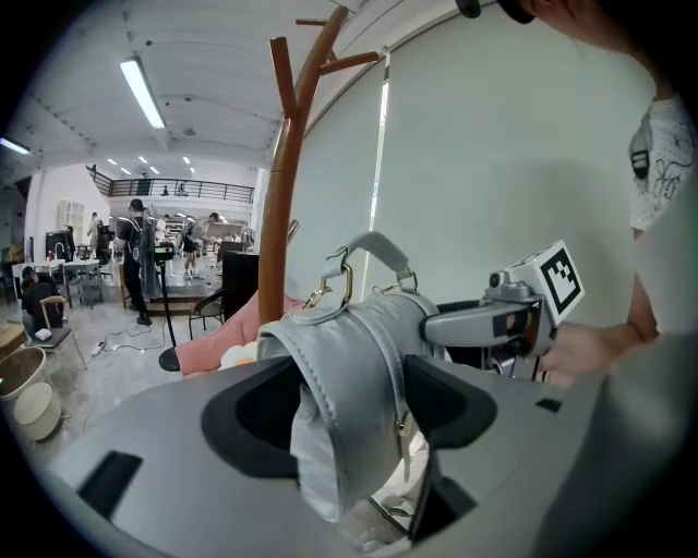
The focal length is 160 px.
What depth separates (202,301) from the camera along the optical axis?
1.23m

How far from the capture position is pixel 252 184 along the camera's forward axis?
17.900 ft

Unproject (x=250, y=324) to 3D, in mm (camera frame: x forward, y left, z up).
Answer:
(917, 639, -289)

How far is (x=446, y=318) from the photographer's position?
0.12 m

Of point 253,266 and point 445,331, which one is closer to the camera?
point 445,331

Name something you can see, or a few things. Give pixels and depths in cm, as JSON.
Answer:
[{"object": "bag", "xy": [353, 381], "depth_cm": 7.7}, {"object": "grey top handle", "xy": [376, 249], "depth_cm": 13.5}]

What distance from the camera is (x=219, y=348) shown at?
741 mm

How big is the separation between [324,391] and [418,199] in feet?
2.14

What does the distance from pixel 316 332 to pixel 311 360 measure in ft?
0.05

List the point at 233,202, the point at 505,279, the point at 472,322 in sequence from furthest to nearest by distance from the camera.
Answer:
the point at 233,202 > the point at 505,279 > the point at 472,322

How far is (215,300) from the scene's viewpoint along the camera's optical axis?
131.8 centimetres

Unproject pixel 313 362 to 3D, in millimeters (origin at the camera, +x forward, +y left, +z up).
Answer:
(74, 19, -41)

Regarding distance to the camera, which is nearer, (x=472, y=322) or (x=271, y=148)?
(x=472, y=322)

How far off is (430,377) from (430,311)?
70 mm

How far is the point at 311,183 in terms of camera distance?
1338mm

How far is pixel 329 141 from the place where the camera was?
1.10m

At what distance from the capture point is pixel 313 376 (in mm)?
71

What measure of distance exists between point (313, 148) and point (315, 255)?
1135mm
